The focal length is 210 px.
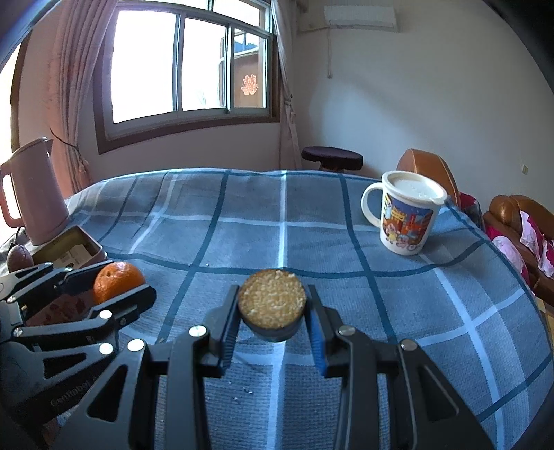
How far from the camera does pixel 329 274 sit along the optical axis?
0.755 feet

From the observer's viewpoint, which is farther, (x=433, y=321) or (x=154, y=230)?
(x=154, y=230)

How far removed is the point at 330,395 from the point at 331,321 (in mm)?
86

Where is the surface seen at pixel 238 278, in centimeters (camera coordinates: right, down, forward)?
(-3.4, 4.5, 22.3)

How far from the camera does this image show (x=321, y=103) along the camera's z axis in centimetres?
205.3

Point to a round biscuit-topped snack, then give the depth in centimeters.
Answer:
(272,299), 10.0 centimeters

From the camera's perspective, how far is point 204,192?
352 millimetres

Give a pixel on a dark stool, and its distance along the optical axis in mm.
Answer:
(331, 155), 1794 mm

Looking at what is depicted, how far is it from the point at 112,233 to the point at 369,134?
2406 mm

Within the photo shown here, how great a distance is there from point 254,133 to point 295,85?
3.156 ft

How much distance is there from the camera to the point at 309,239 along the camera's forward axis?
288 mm

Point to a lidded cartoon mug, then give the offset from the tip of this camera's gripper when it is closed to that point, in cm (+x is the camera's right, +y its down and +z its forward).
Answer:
(405, 215), offset (16.6, -6.4, 9.5)

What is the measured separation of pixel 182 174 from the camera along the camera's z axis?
37.2 centimetres

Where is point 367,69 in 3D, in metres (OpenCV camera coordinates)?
(1.040, -1.795, 1.549)

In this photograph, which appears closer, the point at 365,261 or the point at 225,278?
the point at 225,278

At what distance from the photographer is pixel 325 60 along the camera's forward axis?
5.680ft

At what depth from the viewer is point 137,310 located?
10.8cm

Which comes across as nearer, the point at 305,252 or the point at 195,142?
the point at 305,252

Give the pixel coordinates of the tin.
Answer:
(71,244)

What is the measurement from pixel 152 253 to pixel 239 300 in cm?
20.6

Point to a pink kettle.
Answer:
[32,192]

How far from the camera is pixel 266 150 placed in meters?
2.132
